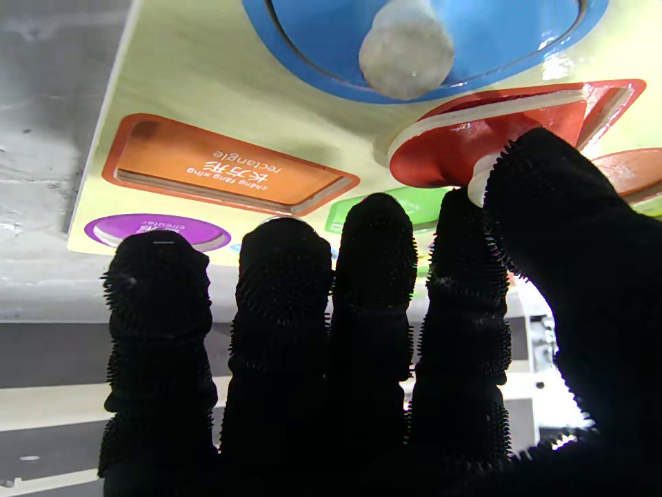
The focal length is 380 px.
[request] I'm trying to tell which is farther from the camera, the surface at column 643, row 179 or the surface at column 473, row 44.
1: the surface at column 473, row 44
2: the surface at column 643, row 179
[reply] 2
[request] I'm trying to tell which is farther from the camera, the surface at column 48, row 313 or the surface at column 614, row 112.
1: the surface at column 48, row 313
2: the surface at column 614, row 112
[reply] 1
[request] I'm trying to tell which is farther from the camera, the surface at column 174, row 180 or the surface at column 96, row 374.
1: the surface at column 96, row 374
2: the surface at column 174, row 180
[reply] 1
